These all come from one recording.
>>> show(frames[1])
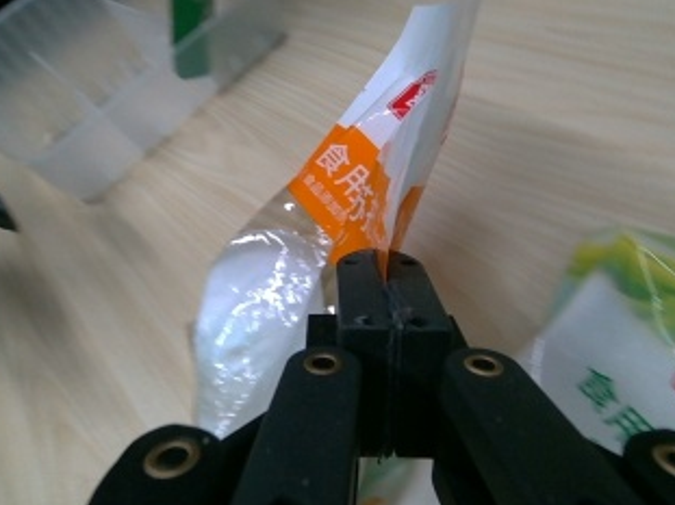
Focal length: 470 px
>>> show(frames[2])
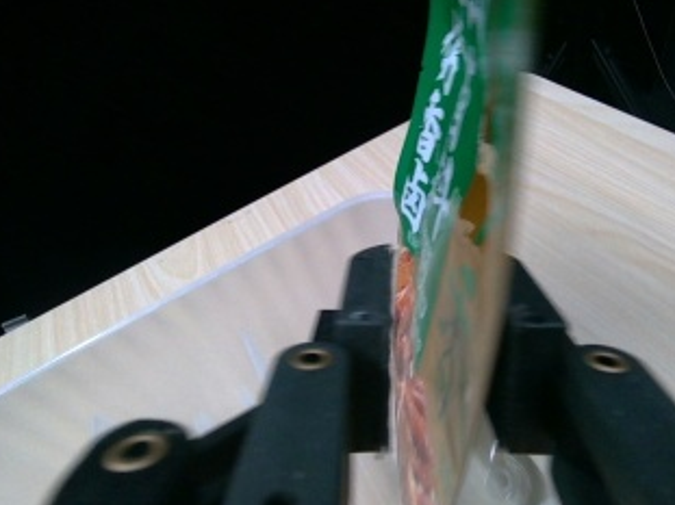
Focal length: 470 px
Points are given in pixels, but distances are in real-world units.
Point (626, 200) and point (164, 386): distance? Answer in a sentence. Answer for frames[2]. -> The straight-line distance between point (626, 200) and point (164, 386) is 299 mm.
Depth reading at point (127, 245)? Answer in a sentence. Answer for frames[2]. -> From the look of it, point (127, 245) is 751 mm from the camera.
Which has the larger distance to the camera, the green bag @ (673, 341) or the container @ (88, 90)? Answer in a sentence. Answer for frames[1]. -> When the green bag @ (673, 341) and the container @ (88, 90) are compared by camera distance, the farther is the container.
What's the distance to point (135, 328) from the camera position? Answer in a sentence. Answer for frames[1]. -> The camera depth at point (135, 328) is 260 mm.
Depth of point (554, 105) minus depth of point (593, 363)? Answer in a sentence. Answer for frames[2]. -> Point (554, 105) is farther from the camera than point (593, 363) by 322 mm.
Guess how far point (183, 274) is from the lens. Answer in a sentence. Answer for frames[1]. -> The distance between the camera and point (183, 274) comes out to 271 mm.
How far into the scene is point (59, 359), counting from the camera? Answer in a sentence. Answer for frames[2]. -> The image puts point (59, 359) at a depth of 210 mm.
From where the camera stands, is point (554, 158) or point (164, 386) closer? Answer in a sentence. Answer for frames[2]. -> Looking at point (554, 158) and point (164, 386), the camera sits closer to point (164, 386).
